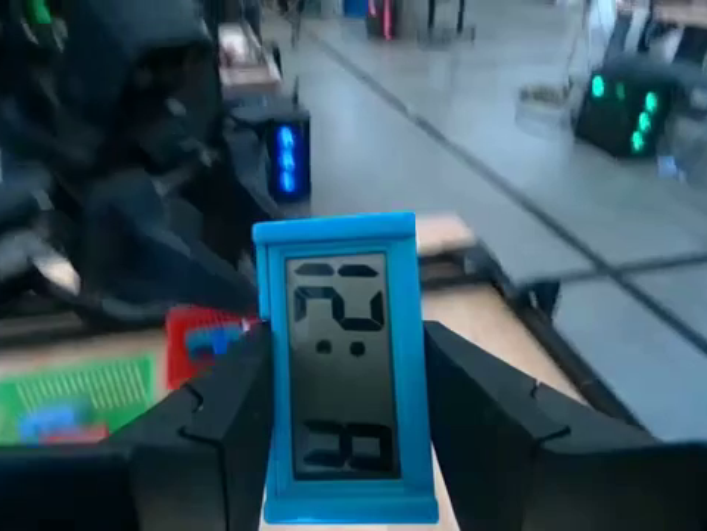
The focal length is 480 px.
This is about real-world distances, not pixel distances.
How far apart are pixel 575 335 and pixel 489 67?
390.5cm

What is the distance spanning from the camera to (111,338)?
0.56 meters

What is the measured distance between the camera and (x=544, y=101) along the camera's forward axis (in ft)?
13.45

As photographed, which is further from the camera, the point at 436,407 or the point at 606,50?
the point at 606,50

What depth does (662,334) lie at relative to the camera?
1.90 metres

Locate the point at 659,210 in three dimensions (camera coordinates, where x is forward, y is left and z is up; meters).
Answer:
(2.699, -1.615, 0.295)

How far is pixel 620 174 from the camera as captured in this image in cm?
305.7

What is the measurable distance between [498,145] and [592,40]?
1.34 metres

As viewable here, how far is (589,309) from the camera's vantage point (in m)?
2.01

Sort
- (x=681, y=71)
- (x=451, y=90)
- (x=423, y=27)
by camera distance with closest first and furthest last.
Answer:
1. (x=681, y=71)
2. (x=451, y=90)
3. (x=423, y=27)

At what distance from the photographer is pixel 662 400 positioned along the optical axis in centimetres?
164.0

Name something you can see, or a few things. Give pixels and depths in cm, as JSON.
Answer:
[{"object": "green tray", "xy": [68, 398], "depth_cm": 45.5}, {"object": "blue-framed LCD clock", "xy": [349, 368], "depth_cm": 10.0}]

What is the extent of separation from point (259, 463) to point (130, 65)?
17.1 cm

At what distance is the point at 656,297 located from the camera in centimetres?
208.6

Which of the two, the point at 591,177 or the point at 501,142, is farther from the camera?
the point at 501,142

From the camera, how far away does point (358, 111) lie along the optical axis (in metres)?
4.00

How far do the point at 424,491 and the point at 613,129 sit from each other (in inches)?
145.36

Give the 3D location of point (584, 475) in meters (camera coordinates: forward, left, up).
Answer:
(0.054, -0.025, -0.023)
